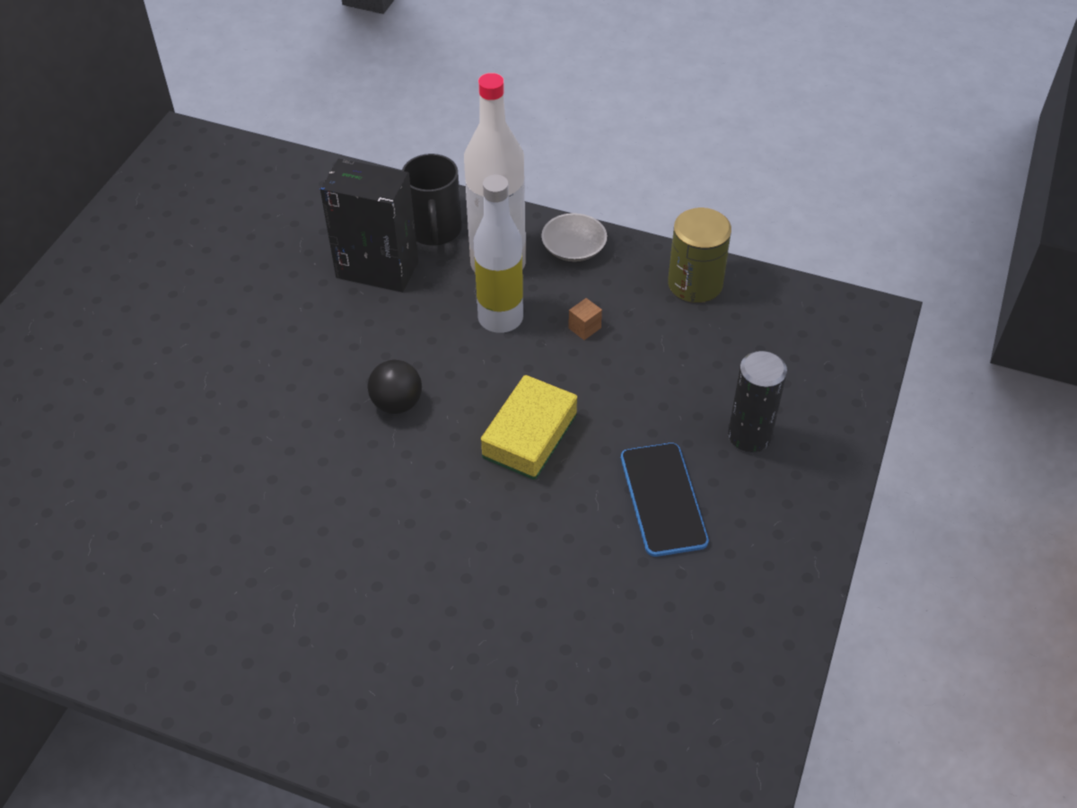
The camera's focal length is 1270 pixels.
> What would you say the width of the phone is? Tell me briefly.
Approximately 0.07 m.
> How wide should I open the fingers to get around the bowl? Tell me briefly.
0.09 m
